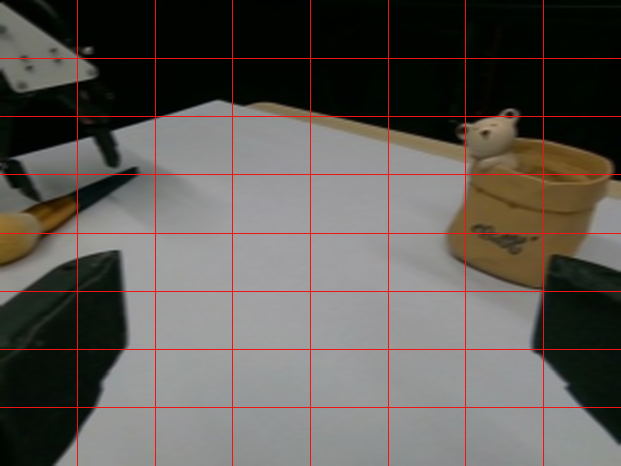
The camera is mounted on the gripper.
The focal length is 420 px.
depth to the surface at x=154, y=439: 19.4 centimeters
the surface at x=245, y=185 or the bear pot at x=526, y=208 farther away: the surface at x=245, y=185
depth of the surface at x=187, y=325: 25.8 centimeters
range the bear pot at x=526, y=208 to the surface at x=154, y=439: 23.9 centimeters
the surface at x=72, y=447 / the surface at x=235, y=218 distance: 21.7 centimeters
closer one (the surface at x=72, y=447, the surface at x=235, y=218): the surface at x=72, y=447
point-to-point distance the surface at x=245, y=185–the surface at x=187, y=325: 19.7 centimeters
